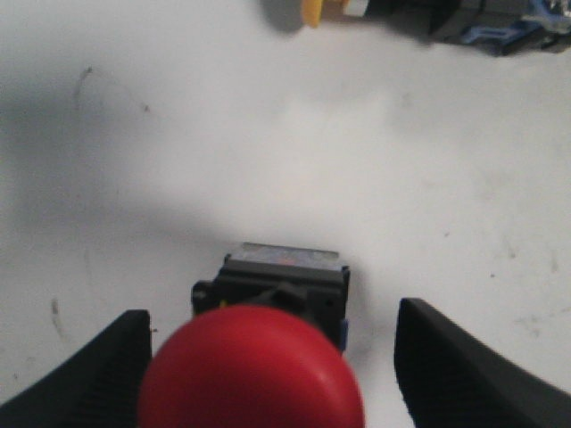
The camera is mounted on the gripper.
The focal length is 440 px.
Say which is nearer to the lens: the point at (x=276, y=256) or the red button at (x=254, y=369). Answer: The red button at (x=254, y=369).
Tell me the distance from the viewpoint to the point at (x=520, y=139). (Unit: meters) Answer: 0.150 metres.
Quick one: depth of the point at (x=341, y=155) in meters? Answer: 0.156 metres.
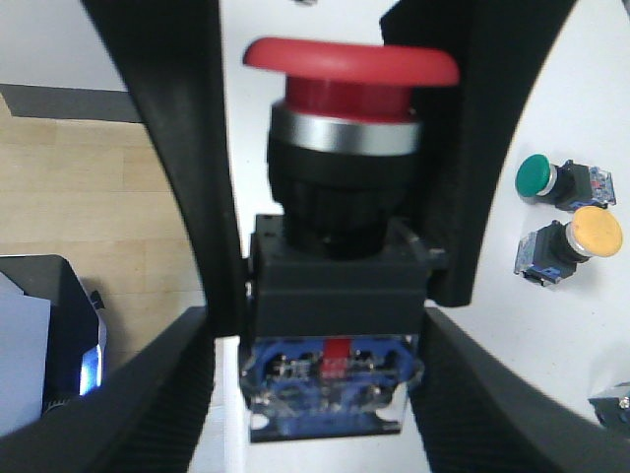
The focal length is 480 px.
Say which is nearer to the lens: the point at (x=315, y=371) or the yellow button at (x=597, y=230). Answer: The point at (x=315, y=371).
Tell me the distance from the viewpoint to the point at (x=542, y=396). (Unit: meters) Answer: 0.078 metres.
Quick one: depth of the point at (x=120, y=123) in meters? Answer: 1.090 metres.
